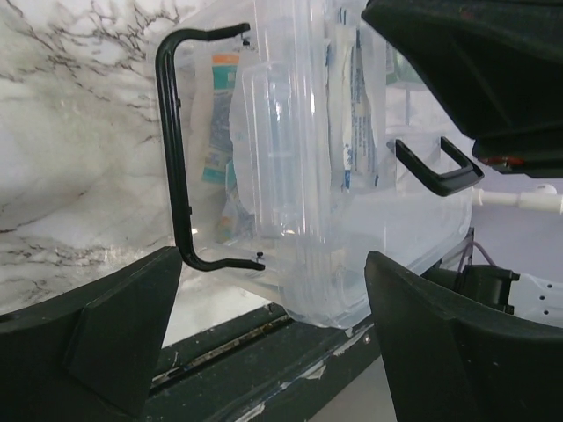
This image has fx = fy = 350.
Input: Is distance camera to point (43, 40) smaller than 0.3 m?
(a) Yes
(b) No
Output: a
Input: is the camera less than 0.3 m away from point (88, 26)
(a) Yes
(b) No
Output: a
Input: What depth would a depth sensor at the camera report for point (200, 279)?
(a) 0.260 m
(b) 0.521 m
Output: a
